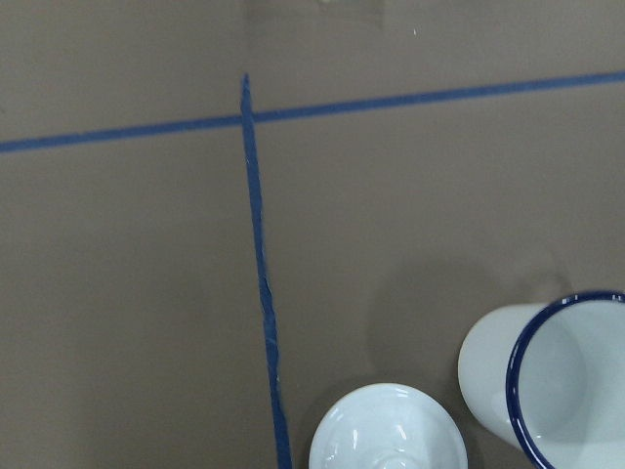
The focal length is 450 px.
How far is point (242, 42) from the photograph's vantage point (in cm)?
38.0

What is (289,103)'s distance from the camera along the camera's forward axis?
0.371m

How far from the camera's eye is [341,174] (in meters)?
0.362

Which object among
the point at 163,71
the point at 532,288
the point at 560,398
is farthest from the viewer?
the point at 163,71

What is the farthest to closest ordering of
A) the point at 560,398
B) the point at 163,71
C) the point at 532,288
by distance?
the point at 163,71 → the point at 532,288 → the point at 560,398

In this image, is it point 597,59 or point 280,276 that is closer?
point 280,276

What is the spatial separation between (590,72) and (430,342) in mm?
266

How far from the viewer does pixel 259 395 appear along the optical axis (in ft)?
1.085

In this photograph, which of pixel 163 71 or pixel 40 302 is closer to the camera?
pixel 40 302

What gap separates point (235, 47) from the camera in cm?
37.9

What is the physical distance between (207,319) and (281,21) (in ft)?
0.833

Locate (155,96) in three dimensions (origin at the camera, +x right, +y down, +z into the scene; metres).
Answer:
(-0.128, -0.115, 0.370)

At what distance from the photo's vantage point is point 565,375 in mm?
323

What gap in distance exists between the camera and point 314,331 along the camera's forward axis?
0.340 m

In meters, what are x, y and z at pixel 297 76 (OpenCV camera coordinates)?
(-0.013, -0.133, 0.376)

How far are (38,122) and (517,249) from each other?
393 mm

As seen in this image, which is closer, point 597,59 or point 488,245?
point 488,245

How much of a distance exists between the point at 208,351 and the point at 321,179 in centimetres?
15.7

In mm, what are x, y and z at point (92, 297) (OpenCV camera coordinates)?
(-165, 45, 340)

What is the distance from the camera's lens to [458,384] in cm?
33.6

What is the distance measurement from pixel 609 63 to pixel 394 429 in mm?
350

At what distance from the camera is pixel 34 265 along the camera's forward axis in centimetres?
34.3

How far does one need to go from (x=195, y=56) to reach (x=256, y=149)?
0.096 metres
